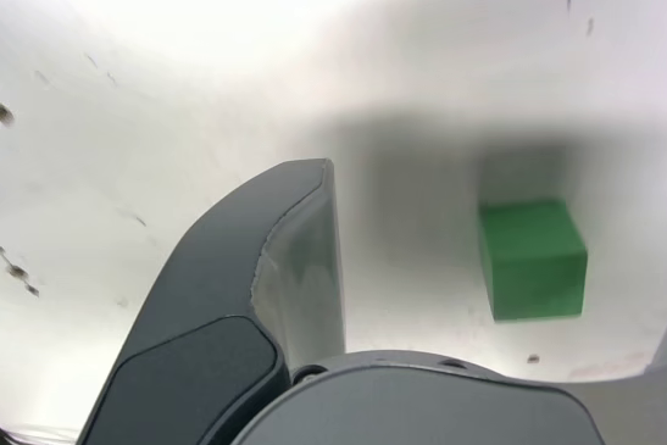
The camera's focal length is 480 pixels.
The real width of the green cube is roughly 4.2 centimetres.
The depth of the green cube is 20.4 centimetres.
